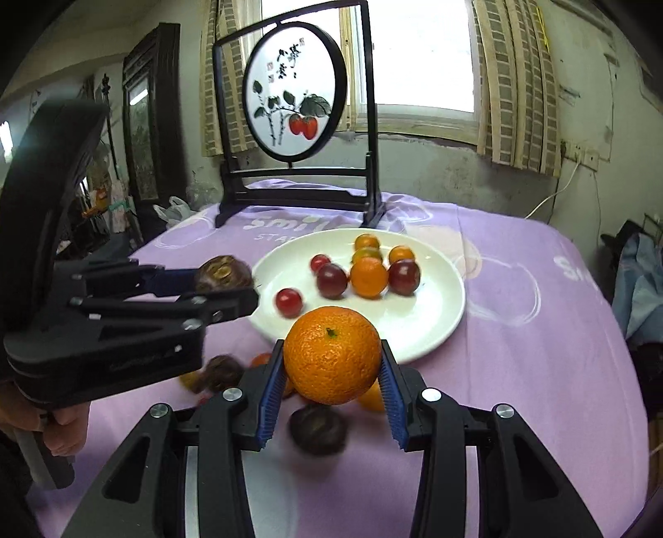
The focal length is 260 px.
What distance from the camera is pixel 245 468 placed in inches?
6.05

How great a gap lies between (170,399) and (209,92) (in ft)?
4.082

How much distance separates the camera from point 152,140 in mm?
1087

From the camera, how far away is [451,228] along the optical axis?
41.9 cm

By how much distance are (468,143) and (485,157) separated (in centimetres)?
8.8

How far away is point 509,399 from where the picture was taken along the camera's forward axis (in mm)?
176

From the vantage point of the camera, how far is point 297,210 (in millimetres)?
550

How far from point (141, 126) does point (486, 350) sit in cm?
194.9

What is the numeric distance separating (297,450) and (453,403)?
0.154 meters

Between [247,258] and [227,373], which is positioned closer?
[227,373]

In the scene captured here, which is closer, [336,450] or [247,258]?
[336,450]

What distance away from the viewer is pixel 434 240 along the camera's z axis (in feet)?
1.281

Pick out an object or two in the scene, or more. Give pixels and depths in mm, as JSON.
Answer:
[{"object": "blurred dark fruit", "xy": [317, 431], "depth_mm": 165}]

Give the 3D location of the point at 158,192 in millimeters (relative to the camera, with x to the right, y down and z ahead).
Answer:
(-1130, -579, 1297)

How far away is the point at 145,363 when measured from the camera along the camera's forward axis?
2.59 inches

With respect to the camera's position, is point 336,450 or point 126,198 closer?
point 336,450

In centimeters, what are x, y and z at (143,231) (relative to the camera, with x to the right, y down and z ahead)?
(-147.5, -39.5, 156.7)

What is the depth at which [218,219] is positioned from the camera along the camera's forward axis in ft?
1.778
